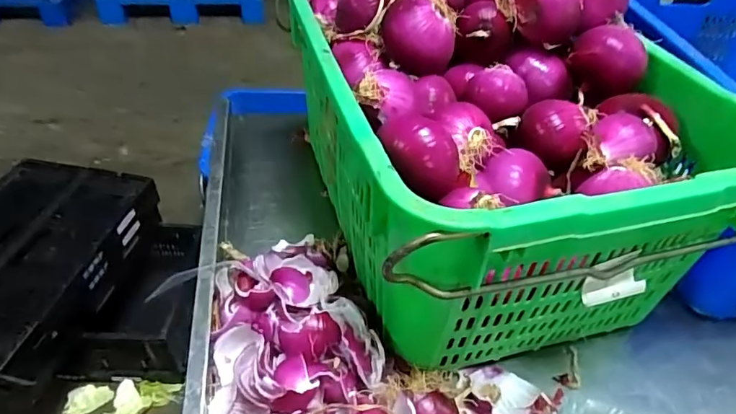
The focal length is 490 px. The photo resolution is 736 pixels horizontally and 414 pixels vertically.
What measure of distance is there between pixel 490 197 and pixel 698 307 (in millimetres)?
475

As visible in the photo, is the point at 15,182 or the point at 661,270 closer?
the point at 661,270

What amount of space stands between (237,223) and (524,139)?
0.428m

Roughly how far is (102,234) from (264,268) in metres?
0.788

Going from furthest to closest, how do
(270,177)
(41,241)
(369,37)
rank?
(41,241)
(270,177)
(369,37)

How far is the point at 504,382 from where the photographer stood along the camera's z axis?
1.869ft

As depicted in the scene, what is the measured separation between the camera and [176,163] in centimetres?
208.0

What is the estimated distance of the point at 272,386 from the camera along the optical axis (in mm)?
499

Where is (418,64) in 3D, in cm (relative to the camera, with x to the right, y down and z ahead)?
(6.4, -17.8, 61.8)

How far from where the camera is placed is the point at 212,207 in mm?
730

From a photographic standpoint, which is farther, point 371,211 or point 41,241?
point 41,241

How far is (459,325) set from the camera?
0.493 meters

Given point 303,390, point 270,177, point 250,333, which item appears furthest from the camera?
point 270,177

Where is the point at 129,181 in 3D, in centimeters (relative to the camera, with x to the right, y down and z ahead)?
(-68.1, -7.3, 141.1)

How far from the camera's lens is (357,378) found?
512mm

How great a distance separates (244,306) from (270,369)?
93mm

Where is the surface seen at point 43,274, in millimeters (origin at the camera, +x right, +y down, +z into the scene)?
(-752, 157, 1141)

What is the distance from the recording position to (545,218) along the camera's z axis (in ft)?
1.230

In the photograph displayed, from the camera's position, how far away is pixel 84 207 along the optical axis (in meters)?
1.288

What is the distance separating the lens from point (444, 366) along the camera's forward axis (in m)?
0.561

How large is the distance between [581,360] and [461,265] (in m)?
0.318

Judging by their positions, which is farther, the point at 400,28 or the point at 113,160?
the point at 113,160

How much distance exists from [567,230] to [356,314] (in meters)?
0.258
